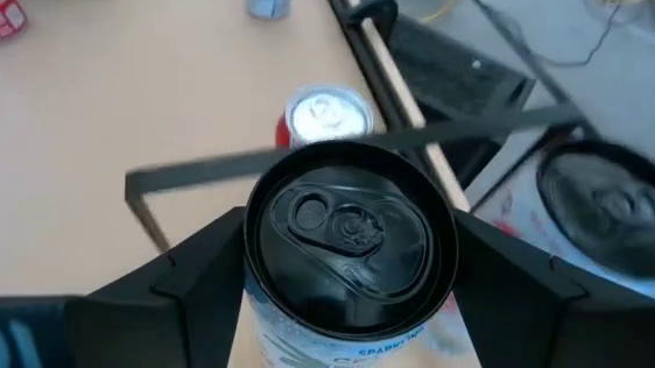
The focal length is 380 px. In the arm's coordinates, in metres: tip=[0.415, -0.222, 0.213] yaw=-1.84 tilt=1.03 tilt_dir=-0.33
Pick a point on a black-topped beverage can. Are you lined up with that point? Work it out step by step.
Black-topped beverage can: pixel (350, 239)
Spot straight below the gripper: (349, 224)
Error right in the image ≈ -0.003 m
Error up in the image ≈ -0.011 m
Image right, in the arm's axes = (cos(yaw), sin(yaw)) = (cos(-1.84), sin(-1.84)) = (-0.266, -0.964)
Image up, in the arm's axes = (-sin(yaw), cos(yaw)) = (0.964, -0.266)
Move = error right * image right + error up * image up = -0.003 * (-0.266, -0.964) + (-0.011) * (0.964, -0.266) = (-0.010, 0.006) m
Target = tip + move = (0.415, -0.222) + (-0.010, 0.006) = (0.405, -0.216) m
Length of the move = sqrt((-0.010)^2 + 0.006^2) = 0.012 m
Lined up (within 0.02 m)? 0.012 < 0.02, so yes
